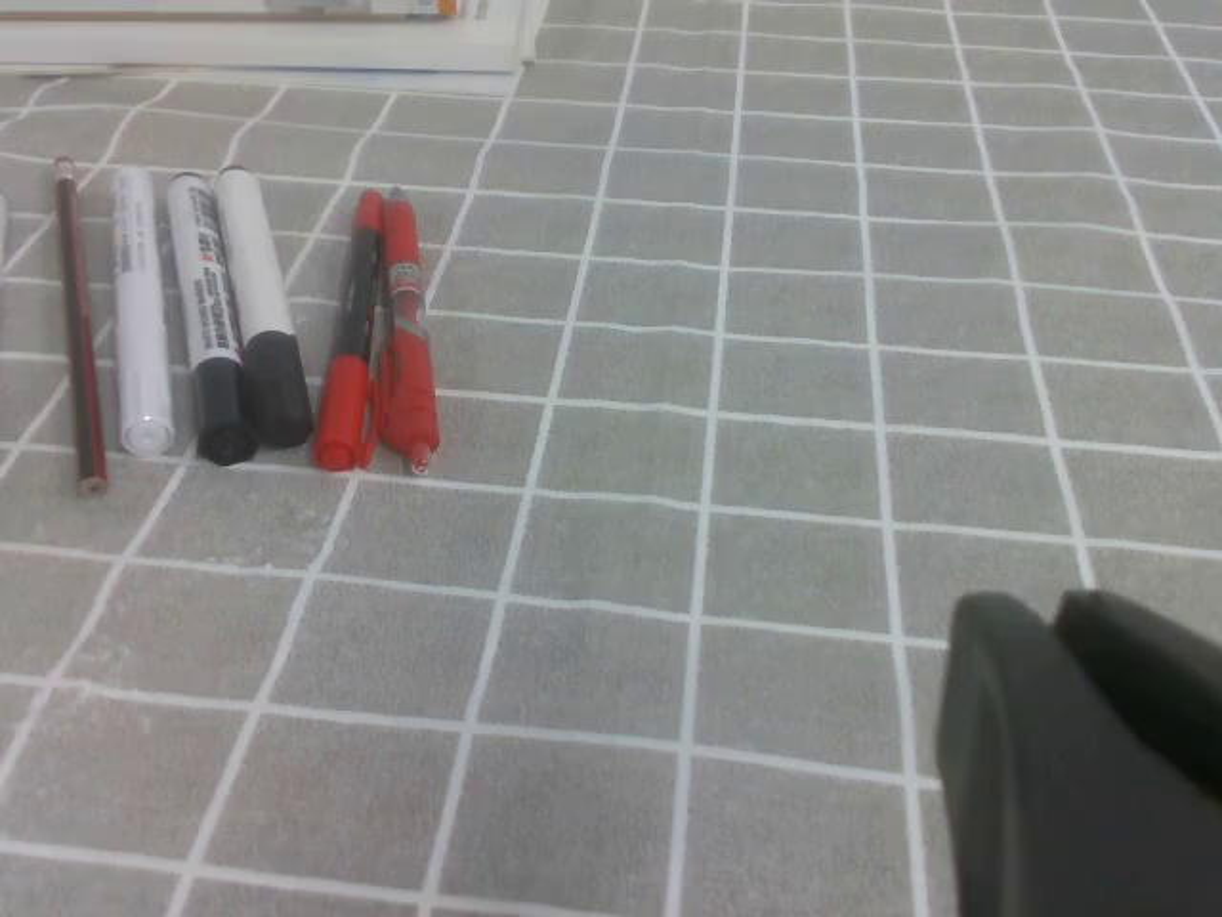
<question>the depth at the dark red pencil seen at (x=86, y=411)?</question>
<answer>330 mm</answer>
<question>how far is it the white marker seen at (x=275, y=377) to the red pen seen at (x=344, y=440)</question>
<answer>32 mm</answer>
